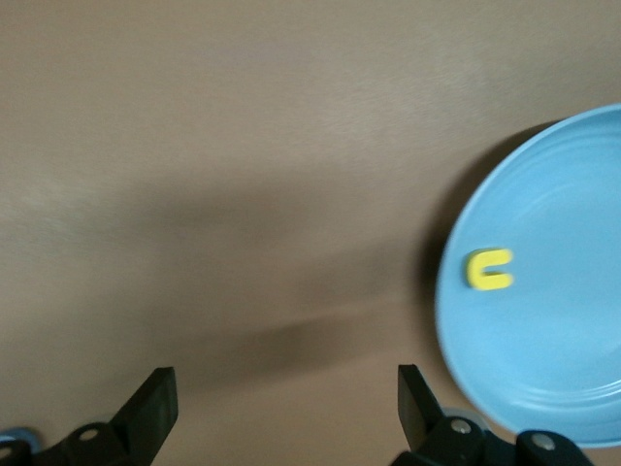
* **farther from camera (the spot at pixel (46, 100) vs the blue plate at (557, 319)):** The blue plate at (557, 319)
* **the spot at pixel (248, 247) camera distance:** 22 cm
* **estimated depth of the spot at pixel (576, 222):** 22 cm
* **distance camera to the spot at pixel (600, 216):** 22 cm
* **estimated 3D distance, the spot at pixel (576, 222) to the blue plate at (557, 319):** 6 cm
